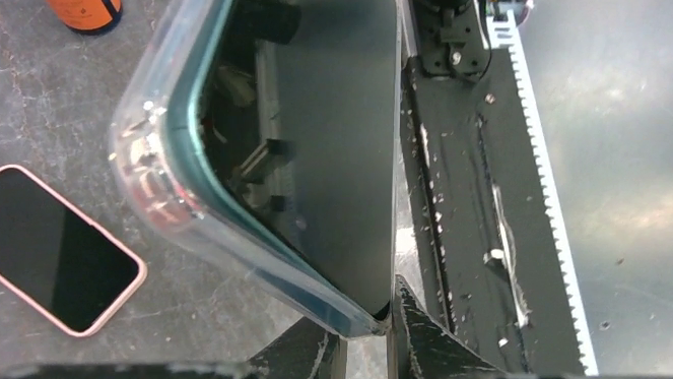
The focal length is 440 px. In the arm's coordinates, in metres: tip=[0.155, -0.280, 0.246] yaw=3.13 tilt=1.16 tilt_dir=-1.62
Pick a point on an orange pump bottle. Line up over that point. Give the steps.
Orange pump bottle: at (86, 5)
Spot straight below the gripper: (344, 329)
Offset right in the image ≈ -0.232 m
Offset up in the image ≈ 0.270 m
Image right, in the arm's axes = (cos(yaw), sin(yaw)) = (cos(3.13), sin(3.13)) = (-1.000, 0.012)
Image up, in the arm's axes = (-sin(yaw), cos(yaw)) = (-0.012, -1.000)
Move = offset right * image right + offset up * image up = -0.232 * (-1.000, 0.012) + 0.270 * (-0.012, -1.000) = (0.229, -0.273) m
Goal = tip + move = (0.155, -0.280) + (0.229, -0.273) = (0.384, -0.553) m
Distance to move = sqrt(0.229^2 + (-0.273)^2) = 0.356 m
Lined up before moving (within 0.02 m)? 0.356 >= 0.02, so no
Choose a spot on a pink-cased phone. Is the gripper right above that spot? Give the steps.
Pink-cased phone: at (0, 277)
Spot straight below the gripper: (344, 329)
Offset right in the image ≈ -0.268 m
Offset up in the image ≈ 0.035 m
Image right, in the arm's axes = (cos(yaw), sin(yaw)) = (cos(3.13), sin(3.13)) = (-1.000, 0.012)
Image up, in the arm's axes = (-sin(yaw), cos(yaw)) = (-0.012, -1.000)
Move = offset right * image right + offset up * image up = -0.268 * (-1.000, 0.012) + 0.035 * (-0.012, -1.000) = (0.268, -0.038) m
Goal = tip + move = (0.155, -0.280) + (0.268, -0.038) = (0.423, -0.318) m
Distance to move = sqrt(0.268^2 + (-0.038)^2) = 0.271 m
Lined up (within 0.02 m)? 0.271 >= 0.02, so no
